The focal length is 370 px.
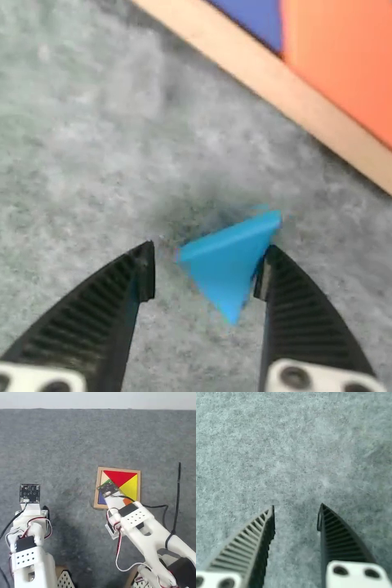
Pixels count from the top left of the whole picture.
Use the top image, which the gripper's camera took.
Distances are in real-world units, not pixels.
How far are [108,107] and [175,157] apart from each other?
25mm

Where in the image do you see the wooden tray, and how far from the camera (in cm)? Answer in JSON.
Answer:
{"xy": [300, 101], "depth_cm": 10.0}

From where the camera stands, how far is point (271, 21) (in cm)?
9.2

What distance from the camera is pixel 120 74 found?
103 mm

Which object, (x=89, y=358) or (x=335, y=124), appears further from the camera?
(x=335, y=124)

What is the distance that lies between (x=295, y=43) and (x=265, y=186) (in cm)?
4.2

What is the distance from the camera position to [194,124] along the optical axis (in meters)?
0.11

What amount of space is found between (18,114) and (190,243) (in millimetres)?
66

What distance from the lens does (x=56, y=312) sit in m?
0.09

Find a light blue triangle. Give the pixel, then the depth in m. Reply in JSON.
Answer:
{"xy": [232, 257], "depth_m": 0.117}

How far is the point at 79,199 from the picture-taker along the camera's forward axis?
0.12m

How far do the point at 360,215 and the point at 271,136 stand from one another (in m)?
0.04

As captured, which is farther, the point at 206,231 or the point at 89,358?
the point at 206,231

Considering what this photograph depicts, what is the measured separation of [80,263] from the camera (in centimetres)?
12.9

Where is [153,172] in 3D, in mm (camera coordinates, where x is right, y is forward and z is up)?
(-13, 115, 7)

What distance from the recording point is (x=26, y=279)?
5.19 inches

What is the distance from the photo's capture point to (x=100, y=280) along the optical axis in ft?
0.34

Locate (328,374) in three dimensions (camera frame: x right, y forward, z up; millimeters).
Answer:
(26, 76, -35)

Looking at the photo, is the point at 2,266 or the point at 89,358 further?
the point at 2,266
